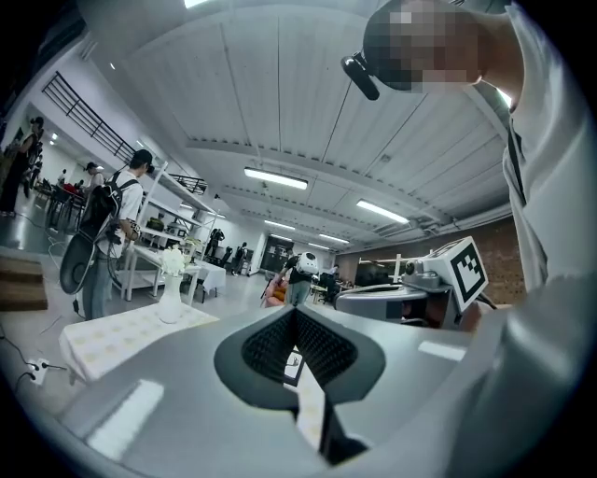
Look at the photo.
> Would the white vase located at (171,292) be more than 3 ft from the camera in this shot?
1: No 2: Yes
1: No
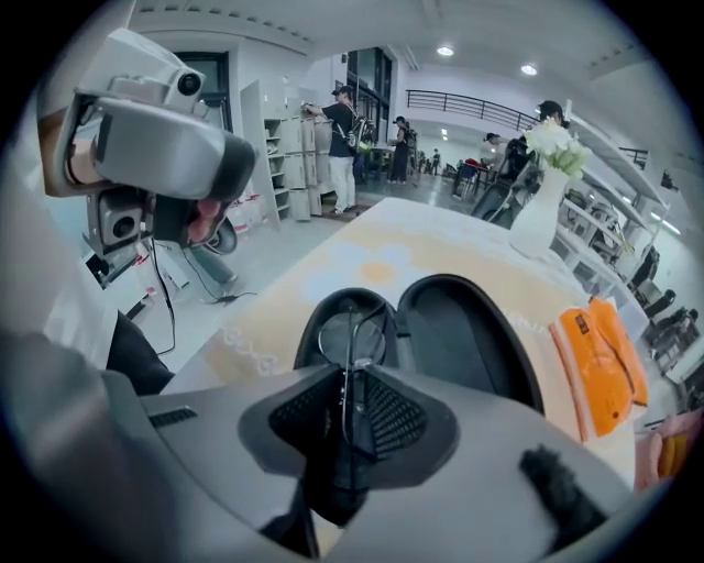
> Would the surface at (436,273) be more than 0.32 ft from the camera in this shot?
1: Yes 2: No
1: Yes
